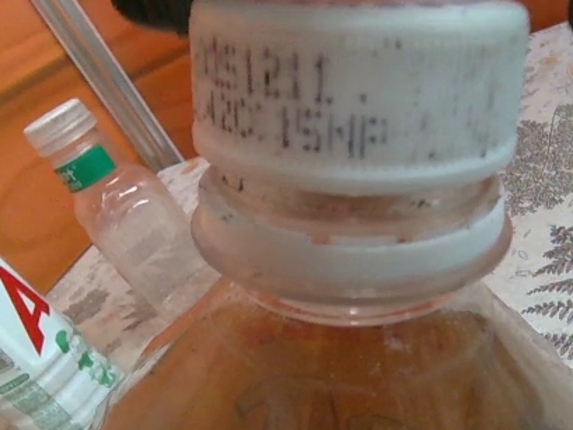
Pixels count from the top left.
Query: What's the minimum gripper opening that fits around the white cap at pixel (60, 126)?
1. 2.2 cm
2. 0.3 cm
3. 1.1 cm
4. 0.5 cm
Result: 1.
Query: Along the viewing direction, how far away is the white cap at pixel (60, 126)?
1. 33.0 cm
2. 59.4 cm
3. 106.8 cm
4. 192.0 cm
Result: 1.
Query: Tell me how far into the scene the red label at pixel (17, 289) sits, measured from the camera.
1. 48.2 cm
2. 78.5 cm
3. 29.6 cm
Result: 3.
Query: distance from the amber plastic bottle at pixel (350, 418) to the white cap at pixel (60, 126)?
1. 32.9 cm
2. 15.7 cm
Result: 1.
